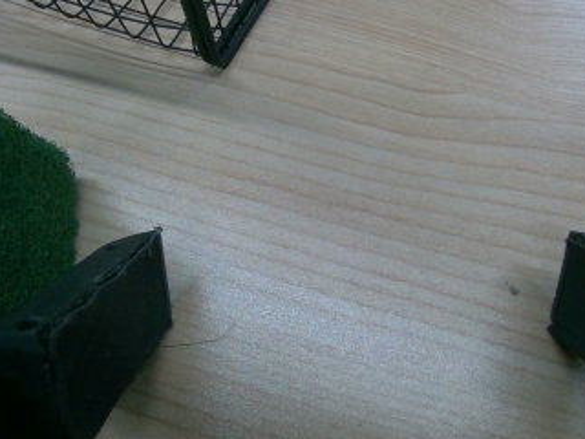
Where along the depth axis is pixel [265, 52], counting from the camera? Use m. A rough figure will do. Digits only. Answer: 0.14
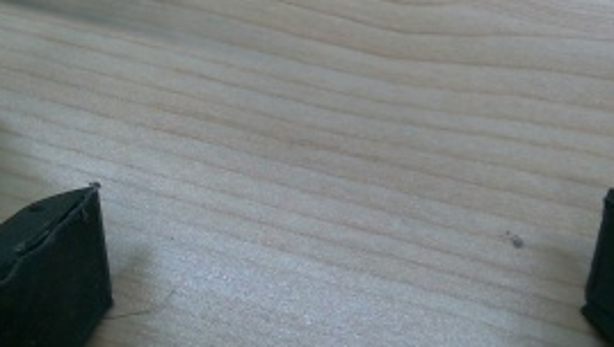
Where along the depth axis is pixel [222, 243], counting from the camera? Use m. A rough figure will do. Digits only. Answer: 0.10
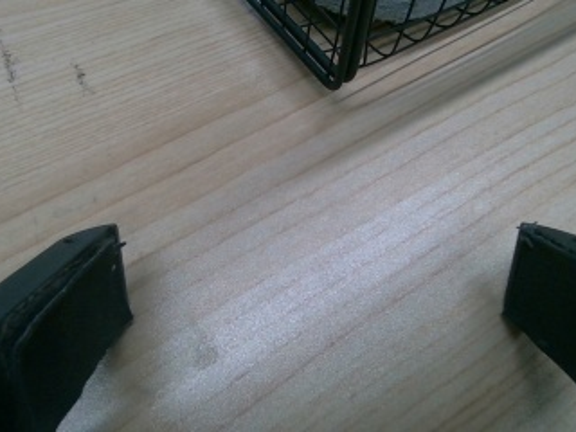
Where along the depth axis is pixel [533, 391], counting from the camera? Use m. A rough figure will do. Digits only. Answer: 0.09
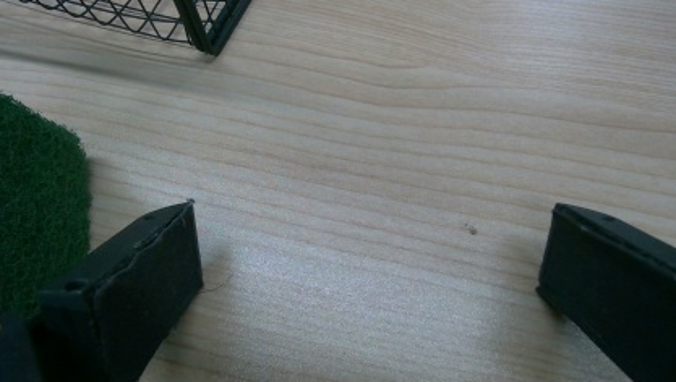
Where along the depth axis is pixel [446, 280], counting from the camera? Use m. A rough figure will do. Digits only. Answer: 0.10
